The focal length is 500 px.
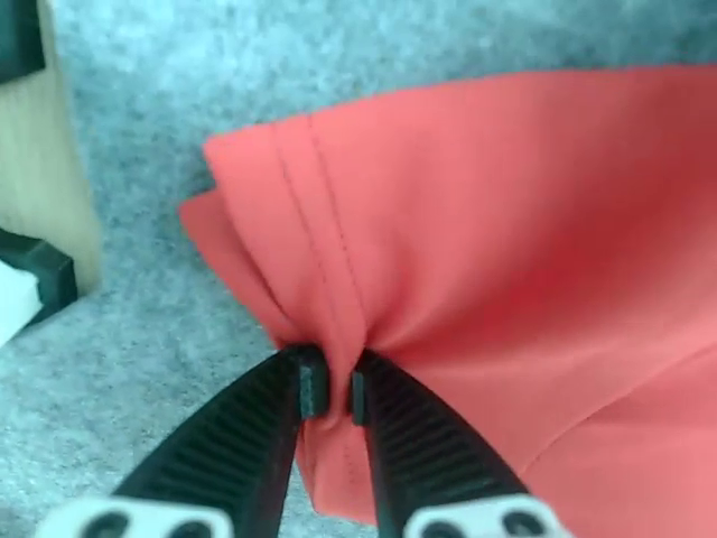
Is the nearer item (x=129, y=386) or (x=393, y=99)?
(x=393, y=99)

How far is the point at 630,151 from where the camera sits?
0.276 ft

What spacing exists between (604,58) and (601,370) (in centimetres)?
6.5

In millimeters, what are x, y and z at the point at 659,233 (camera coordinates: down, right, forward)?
(-6, 52, 91)

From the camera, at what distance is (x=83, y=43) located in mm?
82

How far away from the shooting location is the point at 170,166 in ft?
0.304

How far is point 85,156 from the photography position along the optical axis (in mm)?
93

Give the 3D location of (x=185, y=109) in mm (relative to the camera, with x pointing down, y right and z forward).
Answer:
(-27, -32, 87)

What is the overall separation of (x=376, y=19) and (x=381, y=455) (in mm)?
72

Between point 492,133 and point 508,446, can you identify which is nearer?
point 492,133

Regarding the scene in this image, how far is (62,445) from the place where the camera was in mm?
143

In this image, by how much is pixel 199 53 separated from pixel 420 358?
75 mm

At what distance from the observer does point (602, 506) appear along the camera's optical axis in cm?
13.9

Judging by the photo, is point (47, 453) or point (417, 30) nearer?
point (417, 30)

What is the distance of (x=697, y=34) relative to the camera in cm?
7.6

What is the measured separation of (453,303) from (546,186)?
0.030 metres

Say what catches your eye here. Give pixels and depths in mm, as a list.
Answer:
- red shirt [504, 224]: 94 mm

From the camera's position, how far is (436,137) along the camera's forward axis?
8.5 centimetres
